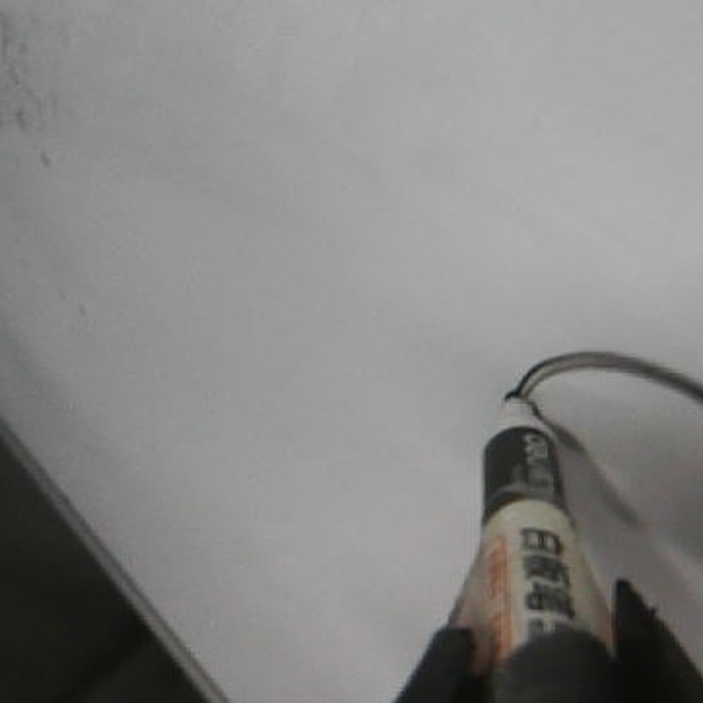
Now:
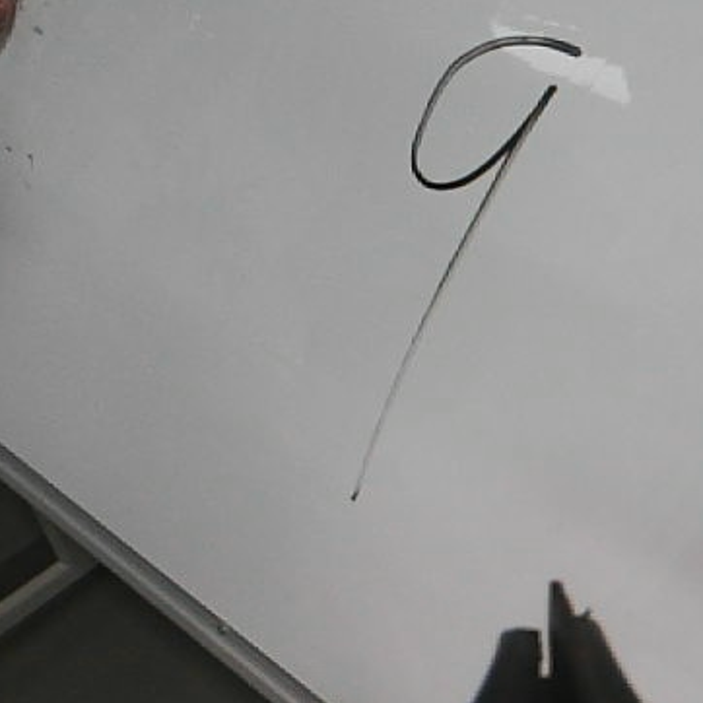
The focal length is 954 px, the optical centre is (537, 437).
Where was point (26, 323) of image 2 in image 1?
[106, 492]
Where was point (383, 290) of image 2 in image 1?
hidden
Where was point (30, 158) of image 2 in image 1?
[56, 313]
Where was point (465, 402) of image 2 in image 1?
out of view
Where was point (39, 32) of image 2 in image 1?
[18, 159]
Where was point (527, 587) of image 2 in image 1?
out of view
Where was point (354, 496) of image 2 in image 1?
out of view
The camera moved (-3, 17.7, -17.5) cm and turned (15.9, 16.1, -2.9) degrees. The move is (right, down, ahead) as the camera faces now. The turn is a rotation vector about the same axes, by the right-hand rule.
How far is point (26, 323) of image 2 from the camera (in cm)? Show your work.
Match in image 1: (106, 492)
Lens distortion: small
Corrected for the turn = (106, 492) rotated by (-15.9, -16.1, 2.9) degrees = (-330, 775)
Disparity in y = 775 - 323 = 452 px
Pixels from centre = 775 - 437 = 338 px
Depth = (focal length * move down - pixels from centre * move ahead) / disparity = (954 * 17.7 - 338 * (-17.5)) / 452 = (16885.8 - (-5915)) / 452 = 22800.8 / 452 = 50.4 cm
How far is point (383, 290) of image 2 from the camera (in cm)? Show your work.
Match in image 1: hidden, so can't triangulate
Estimated depth: about 39.4 cm
